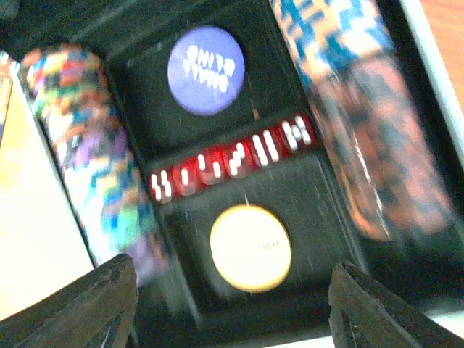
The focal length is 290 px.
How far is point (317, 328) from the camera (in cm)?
13.6
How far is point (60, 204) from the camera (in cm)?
20.9
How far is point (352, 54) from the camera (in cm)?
10.8
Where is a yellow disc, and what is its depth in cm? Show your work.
Position in the image: (250, 243)
Edges: (244, 205), (257, 291)
Size in the image = √((257 − 244)² + (291 − 205)²) = 87 px
Actual size ≈ 5.1 cm
Distance from the camera = focal length × actual size ÷ size in the image = 290 × 5.1 ÷ 87 = 17.0 cm
